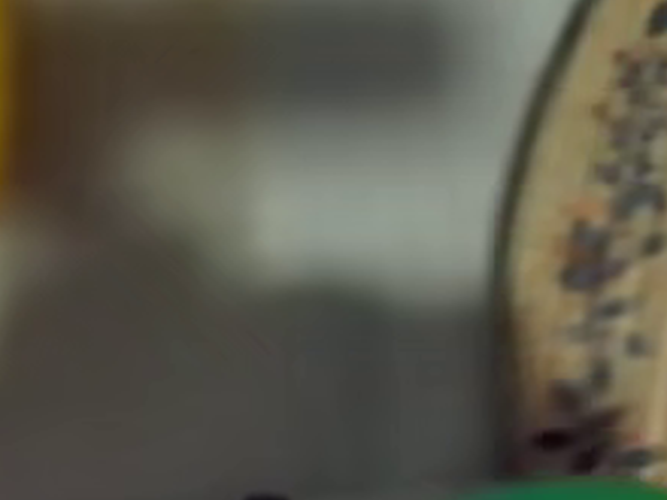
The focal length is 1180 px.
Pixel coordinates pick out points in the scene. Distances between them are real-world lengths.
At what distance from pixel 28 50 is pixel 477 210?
4.85 inches

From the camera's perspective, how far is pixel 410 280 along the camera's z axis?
0.287 m

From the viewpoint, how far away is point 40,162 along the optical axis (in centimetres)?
29.7

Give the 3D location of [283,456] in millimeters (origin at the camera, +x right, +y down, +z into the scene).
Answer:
(-13, 52, 293)

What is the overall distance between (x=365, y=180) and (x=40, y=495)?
0.121 metres

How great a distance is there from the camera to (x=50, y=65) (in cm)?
29.5

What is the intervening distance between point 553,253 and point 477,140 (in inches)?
1.31

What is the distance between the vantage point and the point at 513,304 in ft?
0.900

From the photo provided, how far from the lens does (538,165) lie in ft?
0.895

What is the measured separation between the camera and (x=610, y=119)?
0.269m

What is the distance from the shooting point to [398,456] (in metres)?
0.289

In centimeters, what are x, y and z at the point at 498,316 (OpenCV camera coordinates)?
(4.0, 1.6, 28.0)

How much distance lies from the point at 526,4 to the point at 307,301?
3.55 inches

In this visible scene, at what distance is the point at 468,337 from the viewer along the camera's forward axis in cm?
28.5

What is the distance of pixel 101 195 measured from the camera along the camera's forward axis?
0.969 ft

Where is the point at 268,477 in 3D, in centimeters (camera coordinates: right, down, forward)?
(-1.7, 5.7, 29.4)

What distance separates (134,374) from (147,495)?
0.105 feet

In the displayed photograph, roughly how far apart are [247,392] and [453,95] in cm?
9.0
